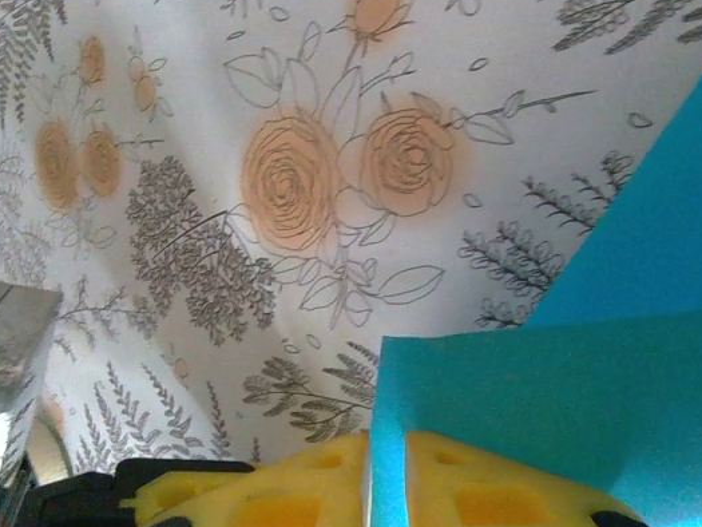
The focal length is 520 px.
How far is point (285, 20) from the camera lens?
14.6cm

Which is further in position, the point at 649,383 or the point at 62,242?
the point at 62,242

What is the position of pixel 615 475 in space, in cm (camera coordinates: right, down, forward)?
(3.7, 3.0, 7.1)

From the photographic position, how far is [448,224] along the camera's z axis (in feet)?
0.404

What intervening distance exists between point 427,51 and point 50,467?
279 mm

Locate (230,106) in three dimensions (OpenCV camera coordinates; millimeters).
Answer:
(-37, -49, 165)

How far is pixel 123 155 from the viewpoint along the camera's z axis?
207 millimetres

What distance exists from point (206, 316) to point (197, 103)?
2.86 inches

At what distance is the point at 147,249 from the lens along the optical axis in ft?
0.675

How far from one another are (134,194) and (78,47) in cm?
6.9

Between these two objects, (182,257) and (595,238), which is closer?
(595,238)

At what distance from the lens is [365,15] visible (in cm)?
12.9

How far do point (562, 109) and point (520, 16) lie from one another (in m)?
0.022

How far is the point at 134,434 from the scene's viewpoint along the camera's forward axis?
0.766 ft

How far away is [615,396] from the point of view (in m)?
0.073

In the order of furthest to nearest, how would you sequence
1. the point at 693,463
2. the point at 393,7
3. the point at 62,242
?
the point at 62,242, the point at 393,7, the point at 693,463

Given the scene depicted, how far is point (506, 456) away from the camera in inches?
3.23

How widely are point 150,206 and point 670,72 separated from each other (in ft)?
0.569

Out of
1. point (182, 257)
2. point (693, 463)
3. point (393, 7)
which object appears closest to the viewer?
point (693, 463)

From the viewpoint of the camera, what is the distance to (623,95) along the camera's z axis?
0.096 metres

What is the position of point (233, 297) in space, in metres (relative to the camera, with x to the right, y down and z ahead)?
(-0.039, 0.011, 0.177)

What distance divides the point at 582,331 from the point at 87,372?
240 mm

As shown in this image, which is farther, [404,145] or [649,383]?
[404,145]
